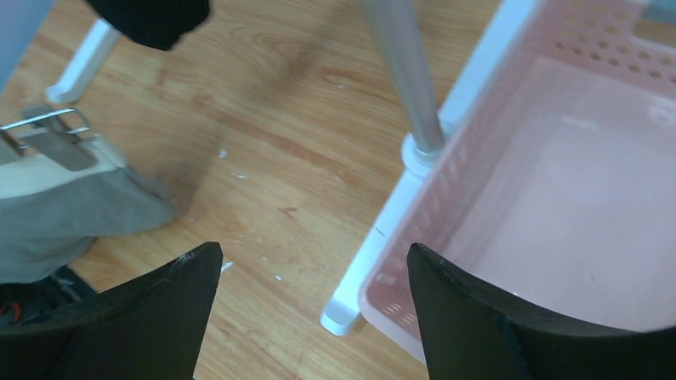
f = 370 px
[request] Before grasping the pink basket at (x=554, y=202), does the gripper need to go left? (yes/no)
[reply] No.
[request] Along the approach direction, how far is the pink basket past the fingertips? Use a full sentence.
[reply] Depth-wise, along the approach, the pink basket lies in front of the fingers by 0.121 m.
